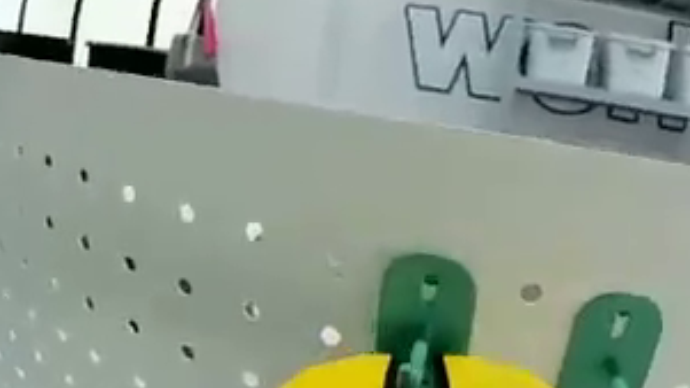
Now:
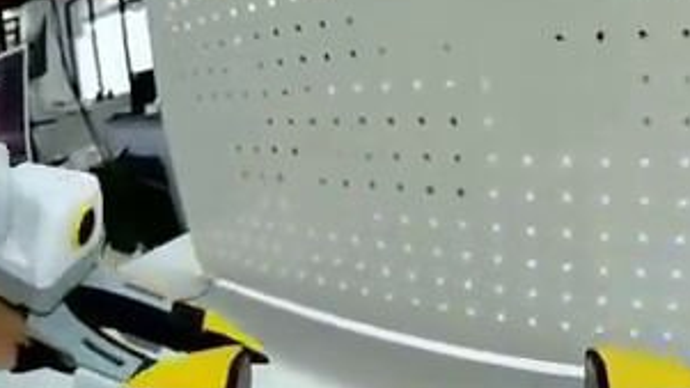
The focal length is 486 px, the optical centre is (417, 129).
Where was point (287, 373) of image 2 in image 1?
out of view
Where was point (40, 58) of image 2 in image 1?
out of view
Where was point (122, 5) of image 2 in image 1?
out of view
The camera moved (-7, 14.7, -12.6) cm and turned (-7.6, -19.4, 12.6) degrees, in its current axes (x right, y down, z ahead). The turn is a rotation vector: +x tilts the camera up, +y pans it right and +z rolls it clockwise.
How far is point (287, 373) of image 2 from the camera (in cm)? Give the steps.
Match in image 1: out of view, so can't triangulate
Depth ≈ 37.4 cm
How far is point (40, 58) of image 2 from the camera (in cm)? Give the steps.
Match in image 1: out of view, so can't triangulate
Depth ≈ 221.3 cm
